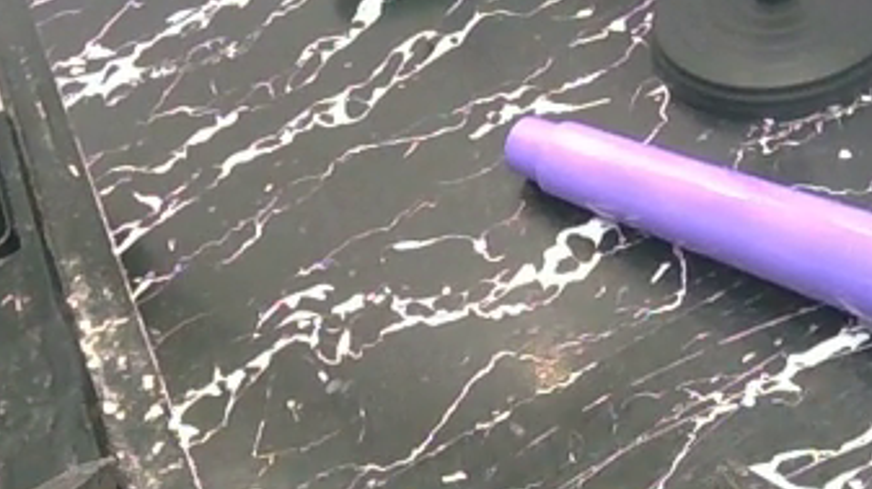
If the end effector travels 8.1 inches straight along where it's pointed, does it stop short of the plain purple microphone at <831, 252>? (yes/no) No
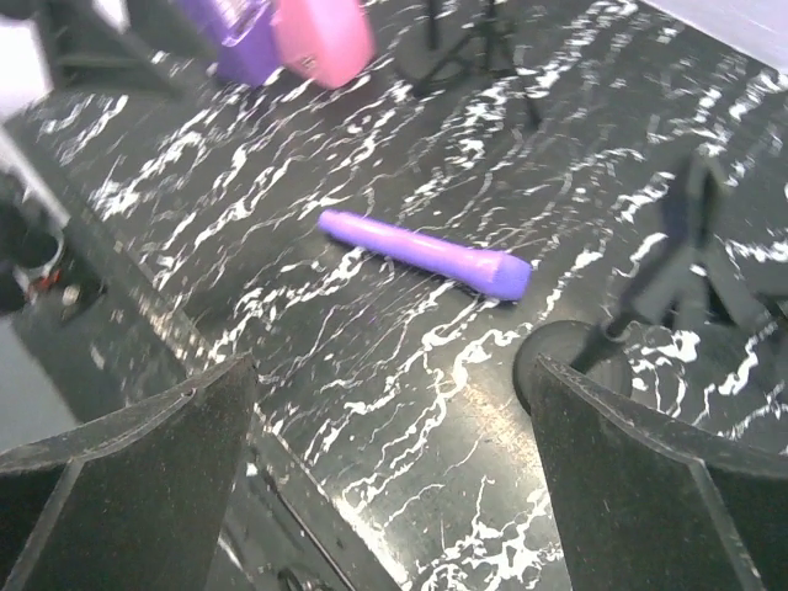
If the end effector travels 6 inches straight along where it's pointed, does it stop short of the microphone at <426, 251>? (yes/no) Yes
